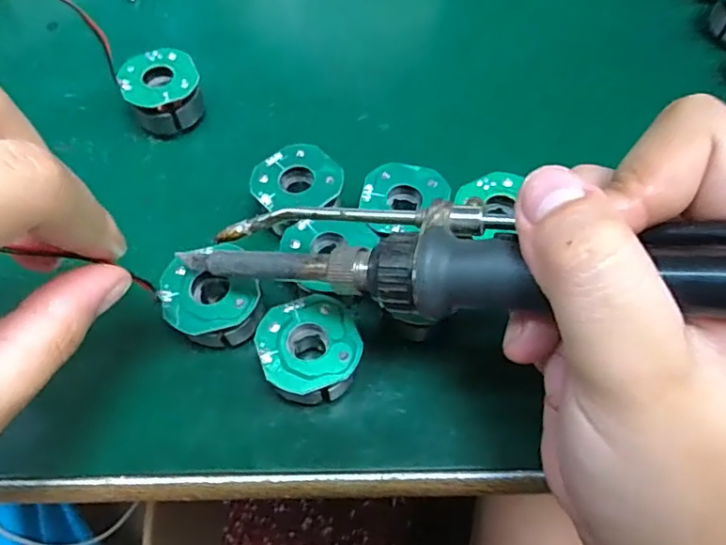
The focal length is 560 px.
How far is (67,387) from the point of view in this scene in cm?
18.4

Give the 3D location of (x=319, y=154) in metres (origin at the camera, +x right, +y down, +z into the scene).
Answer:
(-0.016, -0.043, 0.208)

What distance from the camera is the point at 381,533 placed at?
80.4 centimetres

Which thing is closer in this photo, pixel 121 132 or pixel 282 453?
pixel 282 453

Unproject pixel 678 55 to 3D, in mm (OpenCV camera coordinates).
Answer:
(153, -104, 277)

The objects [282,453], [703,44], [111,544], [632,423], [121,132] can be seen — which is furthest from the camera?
[111,544]

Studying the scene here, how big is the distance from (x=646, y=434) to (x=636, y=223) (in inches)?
1.70

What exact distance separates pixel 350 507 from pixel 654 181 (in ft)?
2.385

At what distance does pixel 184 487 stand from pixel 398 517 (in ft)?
2.337

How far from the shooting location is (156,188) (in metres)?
0.228

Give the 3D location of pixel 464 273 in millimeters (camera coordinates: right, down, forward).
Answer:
(23, 1, 127)

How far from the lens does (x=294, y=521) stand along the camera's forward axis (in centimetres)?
77.9

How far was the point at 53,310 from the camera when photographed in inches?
4.84

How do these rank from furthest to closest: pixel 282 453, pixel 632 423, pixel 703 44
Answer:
pixel 703 44, pixel 282 453, pixel 632 423

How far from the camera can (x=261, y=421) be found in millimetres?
180

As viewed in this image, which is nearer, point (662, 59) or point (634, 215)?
point (634, 215)

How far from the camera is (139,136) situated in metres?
0.242

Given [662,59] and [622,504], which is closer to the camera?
[622,504]

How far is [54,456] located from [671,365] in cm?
17.3

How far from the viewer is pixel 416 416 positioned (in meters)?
0.178

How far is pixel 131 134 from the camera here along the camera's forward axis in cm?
24.3

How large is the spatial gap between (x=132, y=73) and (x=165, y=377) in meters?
0.125

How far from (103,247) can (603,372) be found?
0.112m
